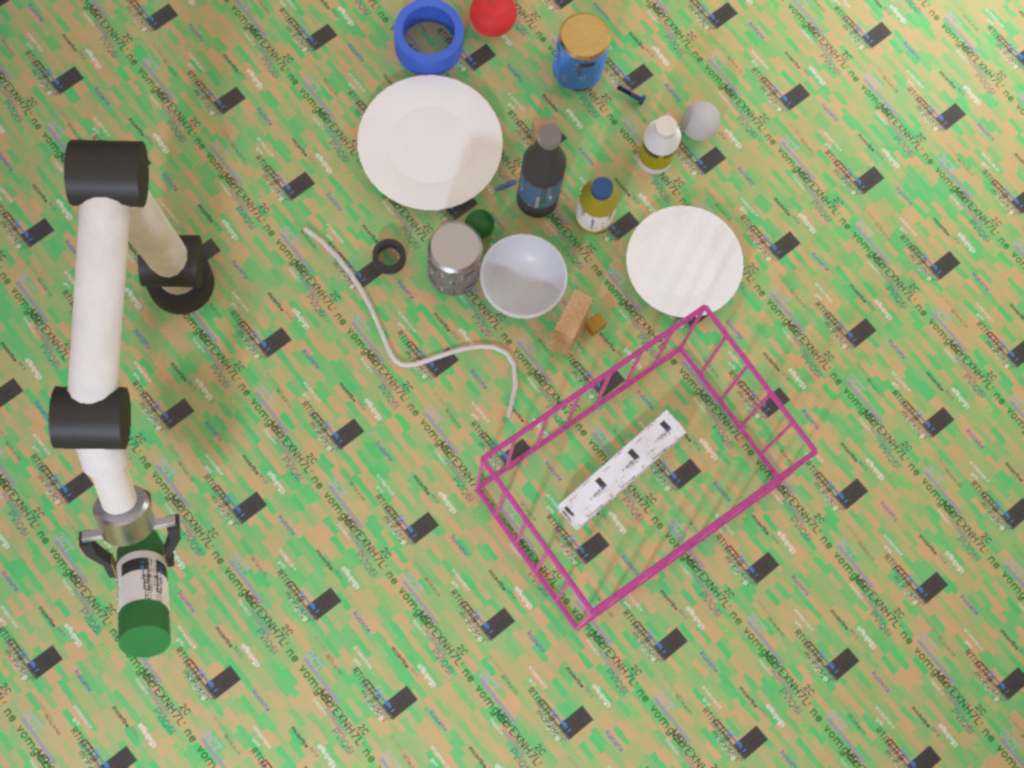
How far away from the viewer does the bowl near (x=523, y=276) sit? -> In camera coordinates, the bowl near (x=523, y=276) has a depth of 2.24m.
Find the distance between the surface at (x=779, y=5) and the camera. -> In this image, the depth of the surface at (x=779, y=5) is roughly 2.38m.
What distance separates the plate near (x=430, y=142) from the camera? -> From where the picture was taken, the plate near (x=430, y=142) is about 2.28m away.
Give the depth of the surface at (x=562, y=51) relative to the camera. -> The range from the camera to the surface at (x=562, y=51) is 2.23m.
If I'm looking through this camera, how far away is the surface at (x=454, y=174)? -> In this image, the depth of the surface at (x=454, y=174) is roughly 2.27m.
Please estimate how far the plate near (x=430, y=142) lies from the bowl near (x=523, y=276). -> The Euclidean distance from the plate near (x=430, y=142) to the bowl near (x=523, y=276) measures 0.24m.
